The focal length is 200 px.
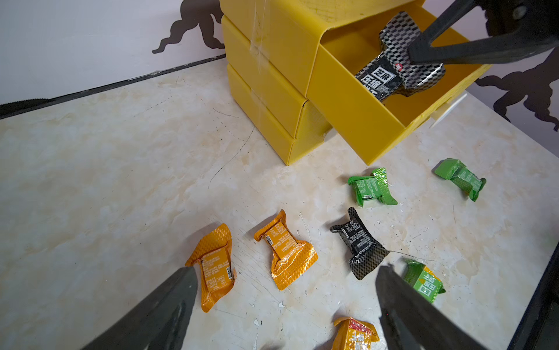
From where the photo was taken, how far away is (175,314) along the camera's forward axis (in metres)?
0.083

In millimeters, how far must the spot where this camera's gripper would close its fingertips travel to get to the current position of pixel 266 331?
206

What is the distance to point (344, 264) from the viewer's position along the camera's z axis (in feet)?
0.961

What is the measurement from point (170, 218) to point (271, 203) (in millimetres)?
155

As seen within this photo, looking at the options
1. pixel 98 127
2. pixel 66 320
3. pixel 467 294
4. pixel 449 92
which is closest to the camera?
pixel 449 92

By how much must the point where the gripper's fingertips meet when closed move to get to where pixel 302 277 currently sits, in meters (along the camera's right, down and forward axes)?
(0.029, 0.096, 0.182)

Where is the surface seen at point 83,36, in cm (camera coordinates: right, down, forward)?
(-36.8, -22.6, 36.0)

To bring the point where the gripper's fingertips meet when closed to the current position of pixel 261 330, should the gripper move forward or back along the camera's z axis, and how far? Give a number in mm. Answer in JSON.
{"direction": "forward", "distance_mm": 148}

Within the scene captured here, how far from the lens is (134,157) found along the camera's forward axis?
1.091 ft

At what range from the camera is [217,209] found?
0.308 m

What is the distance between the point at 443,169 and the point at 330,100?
13.53 inches

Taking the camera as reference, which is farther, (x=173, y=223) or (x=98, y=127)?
(x=98, y=127)

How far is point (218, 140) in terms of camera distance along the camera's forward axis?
0.370 metres

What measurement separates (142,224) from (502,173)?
0.695 metres

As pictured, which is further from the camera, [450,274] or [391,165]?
[391,165]

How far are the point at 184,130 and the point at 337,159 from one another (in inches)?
11.81

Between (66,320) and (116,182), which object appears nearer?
(66,320)

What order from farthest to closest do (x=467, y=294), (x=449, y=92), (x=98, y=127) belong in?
(x=98, y=127), (x=467, y=294), (x=449, y=92)

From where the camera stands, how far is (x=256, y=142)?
378 millimetres

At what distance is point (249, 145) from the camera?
1.223 ft

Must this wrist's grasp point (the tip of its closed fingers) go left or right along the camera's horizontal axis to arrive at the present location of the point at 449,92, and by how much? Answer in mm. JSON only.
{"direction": "right", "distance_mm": 142}

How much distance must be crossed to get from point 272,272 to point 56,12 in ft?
1.731

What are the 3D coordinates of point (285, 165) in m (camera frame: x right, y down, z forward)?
(0.008, -0.003, 0.361)

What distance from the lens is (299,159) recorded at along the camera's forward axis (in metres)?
0.371

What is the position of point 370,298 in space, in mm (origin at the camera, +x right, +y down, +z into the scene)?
(125, 173, 275)

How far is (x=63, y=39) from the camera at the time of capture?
0.349 meters

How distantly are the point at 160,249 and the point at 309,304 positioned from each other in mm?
217
